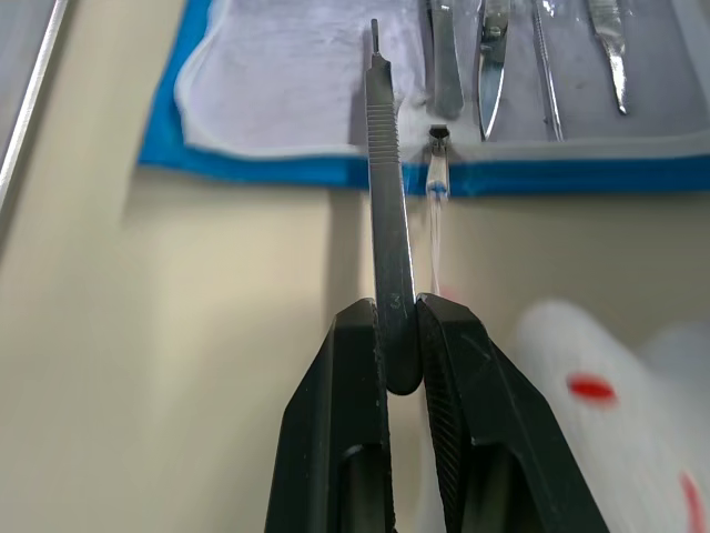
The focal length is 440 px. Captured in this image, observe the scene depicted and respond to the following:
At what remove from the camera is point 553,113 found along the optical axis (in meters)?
0.147

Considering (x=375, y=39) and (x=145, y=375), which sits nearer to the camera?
(x=145, y=375)

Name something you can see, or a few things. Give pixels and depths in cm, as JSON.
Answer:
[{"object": "slim metal instrument handle", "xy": [385, 167], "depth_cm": 11.7}]

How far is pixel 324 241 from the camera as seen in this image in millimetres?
136

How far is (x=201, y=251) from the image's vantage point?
13.6cm

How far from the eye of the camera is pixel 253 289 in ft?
0.435

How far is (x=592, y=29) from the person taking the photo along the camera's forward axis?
6.22 inches

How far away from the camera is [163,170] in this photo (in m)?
0.145

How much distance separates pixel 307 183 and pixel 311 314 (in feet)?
0.135

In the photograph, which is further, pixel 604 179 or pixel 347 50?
pixel 347 50

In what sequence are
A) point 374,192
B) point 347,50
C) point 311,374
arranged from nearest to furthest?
point 311,374, point 374,192, point 347,50

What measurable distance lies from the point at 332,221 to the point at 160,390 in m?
0.070

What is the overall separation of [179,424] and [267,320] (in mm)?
37

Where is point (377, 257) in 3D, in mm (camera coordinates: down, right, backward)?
(-2, 5, -102)

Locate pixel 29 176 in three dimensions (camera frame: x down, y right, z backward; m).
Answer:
(-0.032, -0.113, -0.151)

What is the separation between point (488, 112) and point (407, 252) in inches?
2.88

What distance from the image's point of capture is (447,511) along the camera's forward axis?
70mm

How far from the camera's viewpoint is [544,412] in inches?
2.49
